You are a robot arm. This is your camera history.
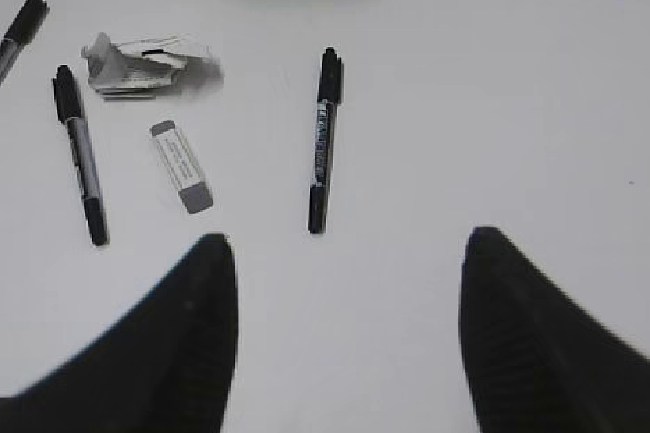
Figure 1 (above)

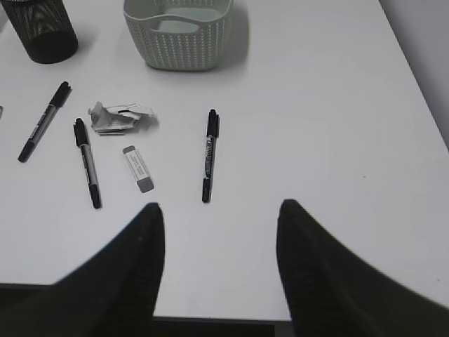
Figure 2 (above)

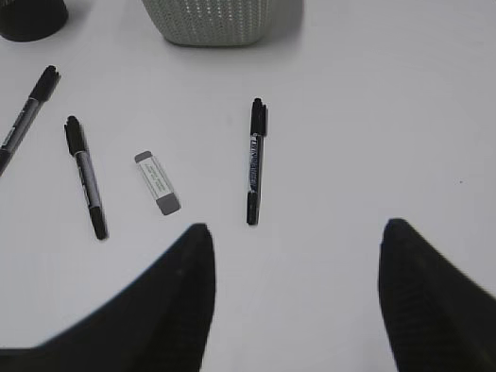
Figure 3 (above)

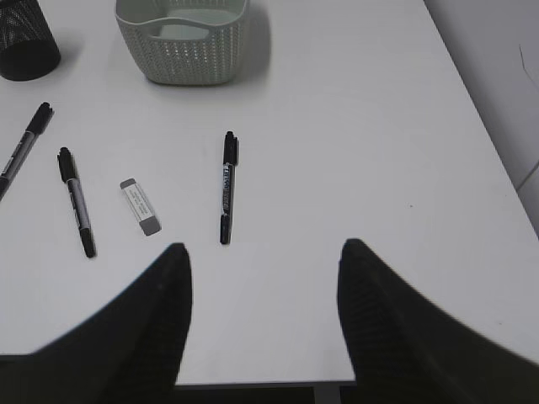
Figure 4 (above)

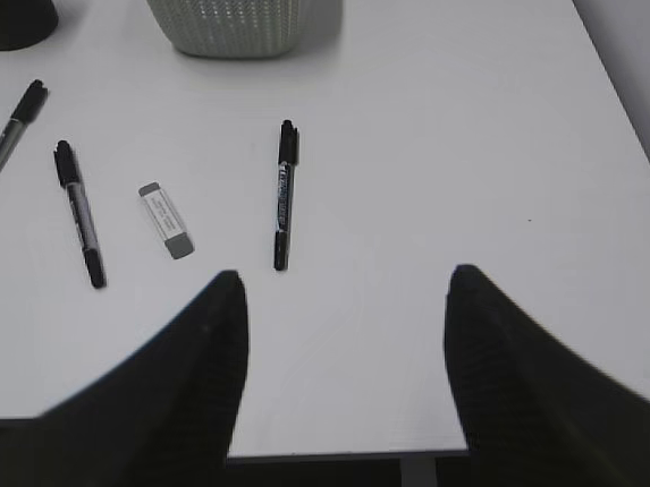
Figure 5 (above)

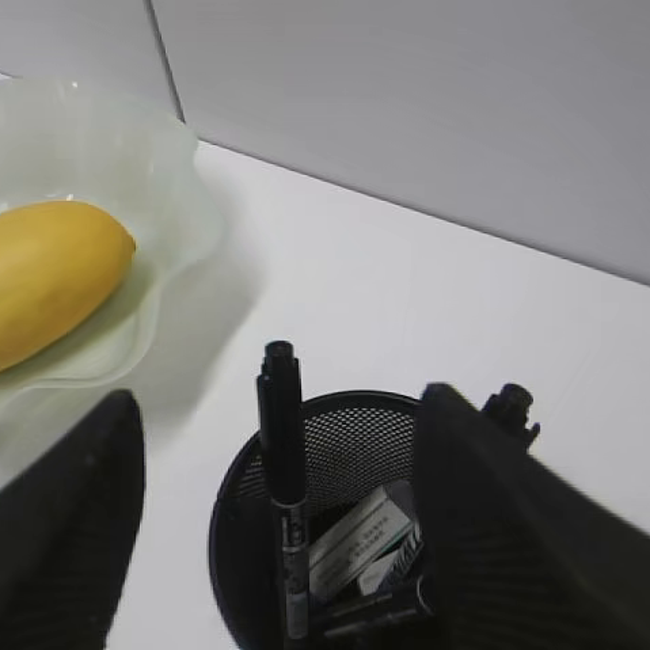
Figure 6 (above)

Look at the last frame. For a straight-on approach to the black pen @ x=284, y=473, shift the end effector 0.1 cm right and 2.4 cm down.
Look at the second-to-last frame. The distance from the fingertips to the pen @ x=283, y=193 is 29.3 cm.
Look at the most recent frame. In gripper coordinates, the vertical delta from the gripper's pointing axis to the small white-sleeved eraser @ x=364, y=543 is 8.6 cm down.
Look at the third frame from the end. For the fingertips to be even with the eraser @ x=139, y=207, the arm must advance 24.9 cm.
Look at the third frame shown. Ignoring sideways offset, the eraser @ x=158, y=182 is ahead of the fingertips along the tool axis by 24.9 cm.
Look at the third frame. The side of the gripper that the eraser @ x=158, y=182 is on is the left.
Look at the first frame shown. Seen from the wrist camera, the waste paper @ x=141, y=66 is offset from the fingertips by 13.1 cm left.
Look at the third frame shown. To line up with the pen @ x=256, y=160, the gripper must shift left.
